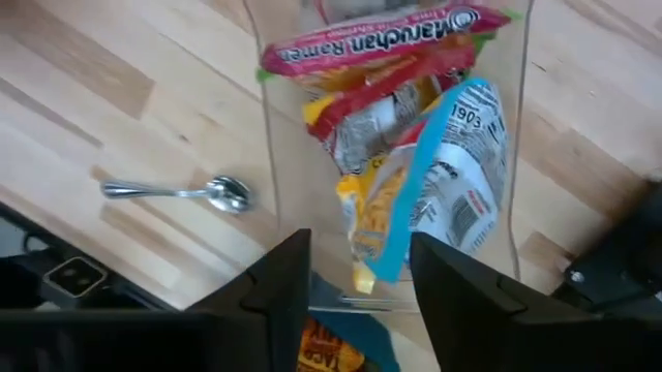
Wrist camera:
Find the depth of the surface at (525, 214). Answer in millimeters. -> 314 millimeters.
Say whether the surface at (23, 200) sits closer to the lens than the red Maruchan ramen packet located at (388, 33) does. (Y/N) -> N.
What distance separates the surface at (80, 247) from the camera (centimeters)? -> 39.8 centimeters.
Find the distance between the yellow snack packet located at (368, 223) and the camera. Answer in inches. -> 6.3 inches.
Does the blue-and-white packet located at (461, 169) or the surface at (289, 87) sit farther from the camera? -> The surface at (289, 87).
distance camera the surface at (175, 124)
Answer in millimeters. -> 335 millimeters.
